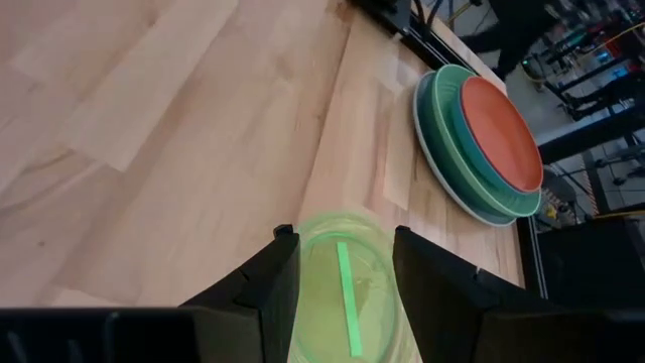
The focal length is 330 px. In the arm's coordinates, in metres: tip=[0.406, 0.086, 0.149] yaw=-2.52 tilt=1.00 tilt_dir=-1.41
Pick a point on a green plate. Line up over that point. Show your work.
Green plate: pixel (516, 205)
Going straight down, the gripper lands at: (205, 300)
Error right in the image ≈ 0.387 m
Error up in the image ≈ 0.151 m
Image right, in the arm's axes = (cos(yaw), sin(yaw)) = (cos(-2.52), sin(-2.52)) = (-0.813, -0.582)
Image up, in the arm's axes = (-sin(yaw), cos(yaw)) = (0.582, -0.813)
Move = error right × image right + error up × image up = 0.387 × (-0.813, -0.582) + 0.151 × (0.582, -0.813) = (-0.227, -0.348) m
New position = tip + move = (0.406, 0.086) + (-0.227, -0.348) = (0.179, -0.262) m
Length of the move = √((-0.227)² + (-0.348)²) = 0.415 m
Lined up to begin with (within 0.02 m)? 0.415 ≥ 0.02, so no
